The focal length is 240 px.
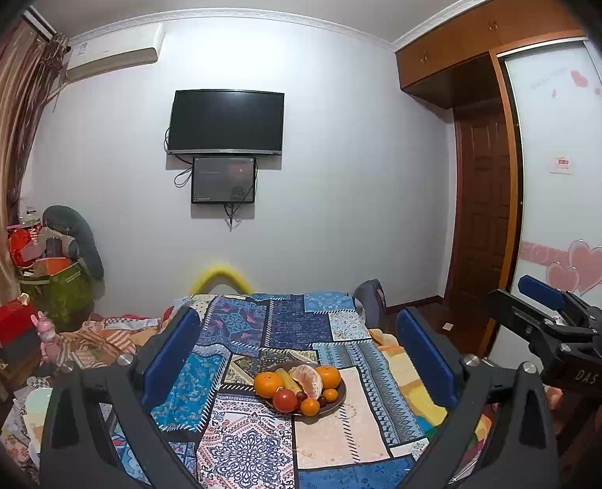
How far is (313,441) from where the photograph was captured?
0.331 metres

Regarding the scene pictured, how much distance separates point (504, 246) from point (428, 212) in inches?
31.37

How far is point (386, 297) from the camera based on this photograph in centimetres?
199.7

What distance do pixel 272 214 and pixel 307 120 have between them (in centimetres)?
70.6

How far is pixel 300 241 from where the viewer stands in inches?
65.26

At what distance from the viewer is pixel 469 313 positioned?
70.13 inches

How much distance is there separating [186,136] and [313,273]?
1269 mm

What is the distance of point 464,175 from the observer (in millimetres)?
1847

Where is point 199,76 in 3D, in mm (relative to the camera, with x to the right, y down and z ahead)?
(-690, -1144, 1238)

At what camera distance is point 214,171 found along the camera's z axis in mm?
1338

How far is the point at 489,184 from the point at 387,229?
1.067 meters

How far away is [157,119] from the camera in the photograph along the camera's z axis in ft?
3.997

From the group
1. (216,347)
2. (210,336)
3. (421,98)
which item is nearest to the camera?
(216,347)

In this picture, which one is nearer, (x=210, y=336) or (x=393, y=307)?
(x=210, y=336)

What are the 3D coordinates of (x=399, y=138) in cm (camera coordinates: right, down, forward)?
(82.4, -88.4, 175.9)

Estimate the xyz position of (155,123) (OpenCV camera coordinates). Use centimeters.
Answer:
(-95.6, -79.0, 122.2)

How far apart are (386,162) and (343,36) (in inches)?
47.51

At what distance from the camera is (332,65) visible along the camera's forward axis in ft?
4.876

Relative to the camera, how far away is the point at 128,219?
4.206 ft

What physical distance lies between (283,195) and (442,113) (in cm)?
187.4

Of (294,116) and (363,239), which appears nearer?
(294,116)

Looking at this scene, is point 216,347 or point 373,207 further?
point 373,207

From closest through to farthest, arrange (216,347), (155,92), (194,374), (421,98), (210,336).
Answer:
1. (194,374)
2. (216,347)
3. (210,336)
4. (155,92)
5. (421,98)
